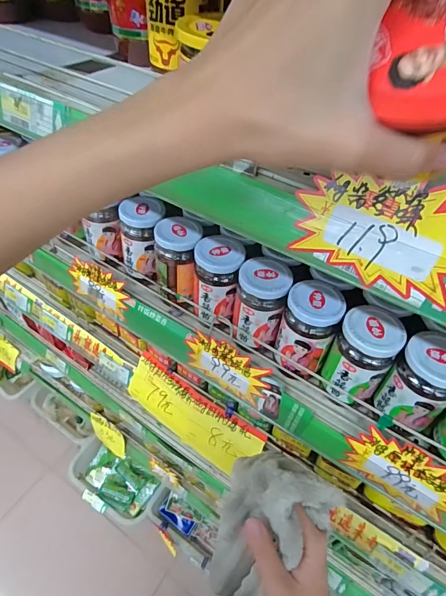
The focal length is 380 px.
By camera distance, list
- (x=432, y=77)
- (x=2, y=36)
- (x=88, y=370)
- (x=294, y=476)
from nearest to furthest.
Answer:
(x=432, y=77) < (x=294, y=476) < (x=2, y=36) < (x=88, y=370)

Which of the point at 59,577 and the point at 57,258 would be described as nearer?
the point at 57,258

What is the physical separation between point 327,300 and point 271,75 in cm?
27.1

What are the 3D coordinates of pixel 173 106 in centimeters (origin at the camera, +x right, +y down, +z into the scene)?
(-2.2, -8.6, 17.0)

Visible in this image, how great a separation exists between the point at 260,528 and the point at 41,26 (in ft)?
2.356

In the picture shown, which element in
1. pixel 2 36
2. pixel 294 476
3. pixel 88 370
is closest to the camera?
pixel 294 476

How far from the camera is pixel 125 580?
49.48 inches

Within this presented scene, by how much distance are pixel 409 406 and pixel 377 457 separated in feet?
0.218

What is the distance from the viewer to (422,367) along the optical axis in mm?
347

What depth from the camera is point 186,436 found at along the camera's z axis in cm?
66.6

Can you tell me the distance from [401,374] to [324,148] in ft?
0.916

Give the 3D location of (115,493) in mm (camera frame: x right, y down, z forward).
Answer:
(-332, 604, 1163)

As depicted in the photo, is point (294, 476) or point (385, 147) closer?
point (385, 147)

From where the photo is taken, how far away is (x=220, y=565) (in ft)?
1.196

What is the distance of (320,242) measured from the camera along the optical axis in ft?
0.866

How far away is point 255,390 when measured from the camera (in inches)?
17.55

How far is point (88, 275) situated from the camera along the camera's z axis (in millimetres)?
529

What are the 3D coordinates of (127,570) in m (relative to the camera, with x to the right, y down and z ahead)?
(-0.324, 0.919, 1.272)

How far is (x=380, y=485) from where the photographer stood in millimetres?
402

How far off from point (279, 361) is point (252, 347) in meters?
0.038

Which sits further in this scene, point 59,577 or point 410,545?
point 59,577

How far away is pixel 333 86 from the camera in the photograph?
153mm

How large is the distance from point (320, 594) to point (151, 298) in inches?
14.82
